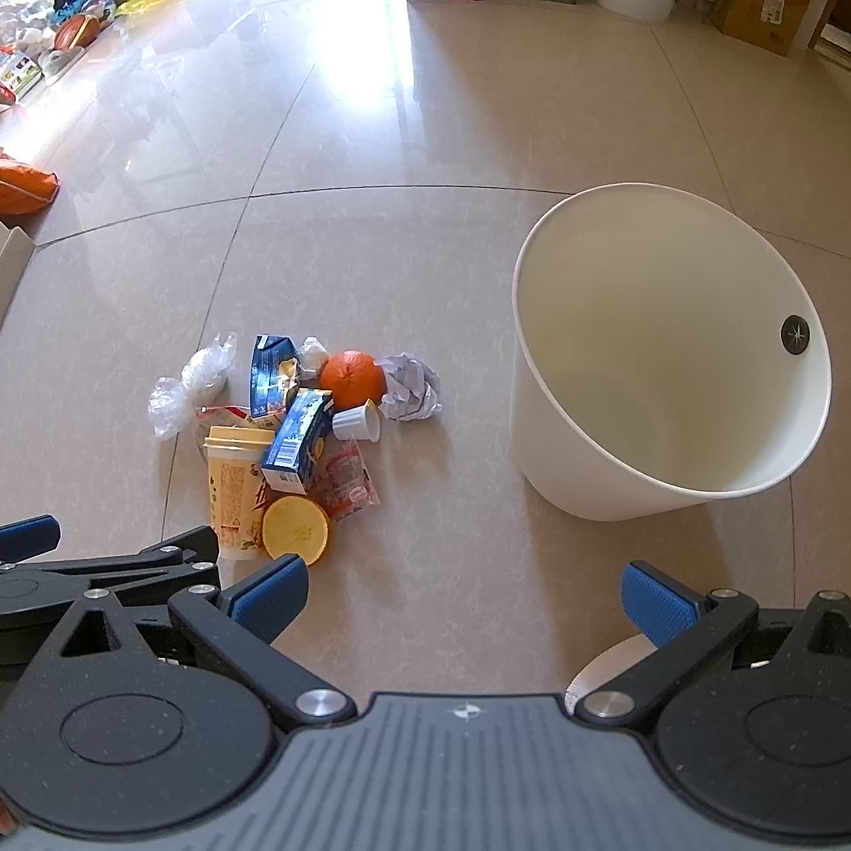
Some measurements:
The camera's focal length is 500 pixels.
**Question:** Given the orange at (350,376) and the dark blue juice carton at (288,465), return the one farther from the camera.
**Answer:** The orange

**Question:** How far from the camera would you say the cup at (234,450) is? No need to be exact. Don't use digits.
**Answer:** Forty-three centimetres

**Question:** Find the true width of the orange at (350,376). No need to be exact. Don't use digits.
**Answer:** Seven centimetres

